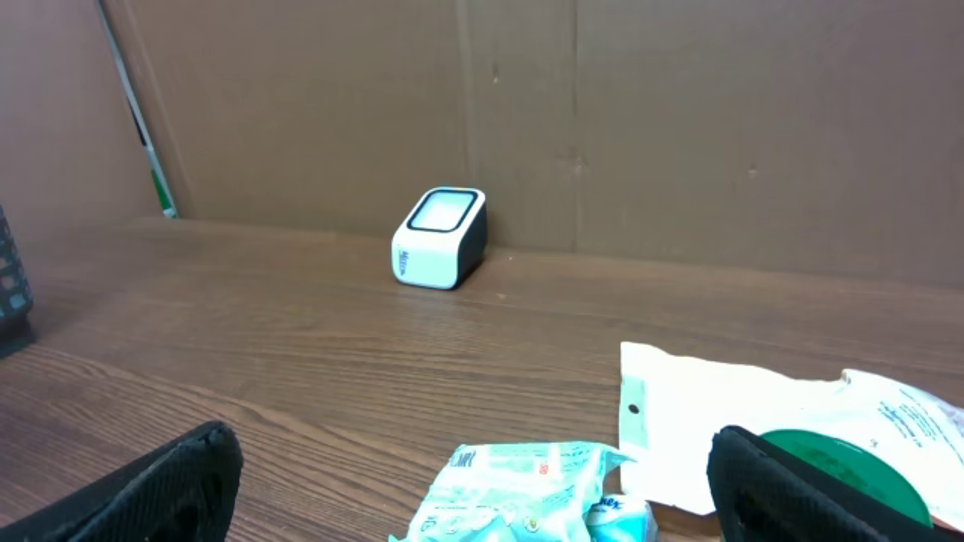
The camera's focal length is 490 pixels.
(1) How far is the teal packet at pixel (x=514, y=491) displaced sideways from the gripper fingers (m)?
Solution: right 0.019 m
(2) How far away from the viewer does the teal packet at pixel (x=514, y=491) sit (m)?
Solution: approx. 0.260 m
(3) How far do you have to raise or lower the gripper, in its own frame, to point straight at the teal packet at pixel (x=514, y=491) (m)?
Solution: down 0.145 m
